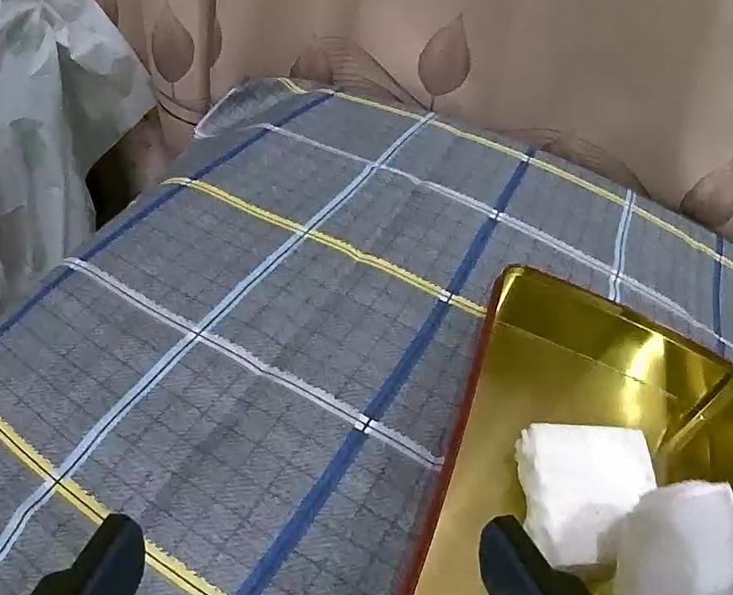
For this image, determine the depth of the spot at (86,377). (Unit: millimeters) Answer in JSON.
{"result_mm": 234}
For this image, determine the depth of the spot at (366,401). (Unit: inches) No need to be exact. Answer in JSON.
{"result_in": 10}
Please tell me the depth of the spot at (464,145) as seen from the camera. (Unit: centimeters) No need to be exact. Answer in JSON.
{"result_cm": 45}
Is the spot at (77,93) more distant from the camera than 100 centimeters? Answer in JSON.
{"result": false}
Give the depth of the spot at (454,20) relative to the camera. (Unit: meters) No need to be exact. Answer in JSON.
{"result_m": 0.44}
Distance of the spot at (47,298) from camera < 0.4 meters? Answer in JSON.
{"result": true}
